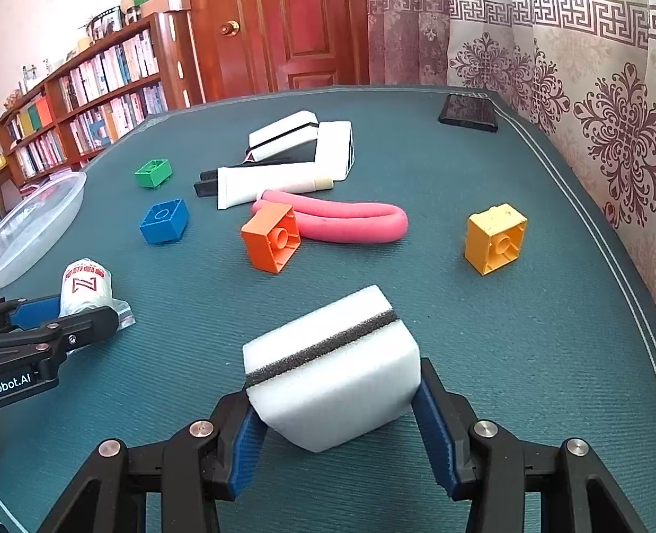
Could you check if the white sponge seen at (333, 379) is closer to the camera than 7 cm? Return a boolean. False
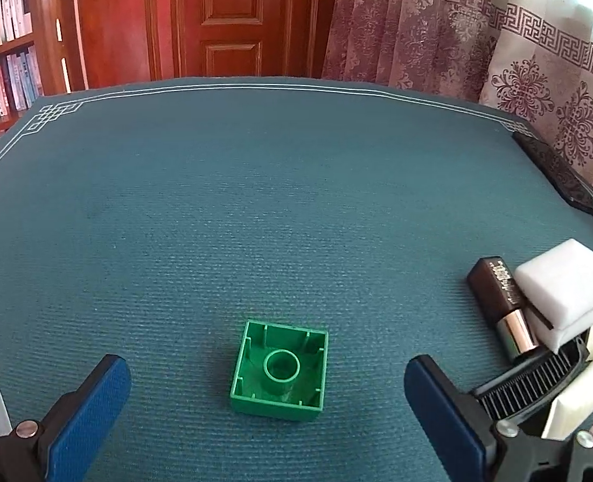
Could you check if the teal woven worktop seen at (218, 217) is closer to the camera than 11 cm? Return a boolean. False
